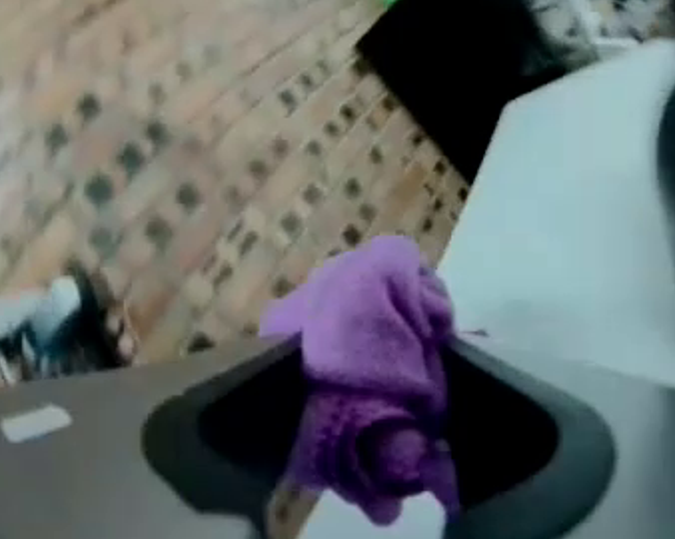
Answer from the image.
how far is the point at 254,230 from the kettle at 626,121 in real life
The camera can't see the kettle from here.

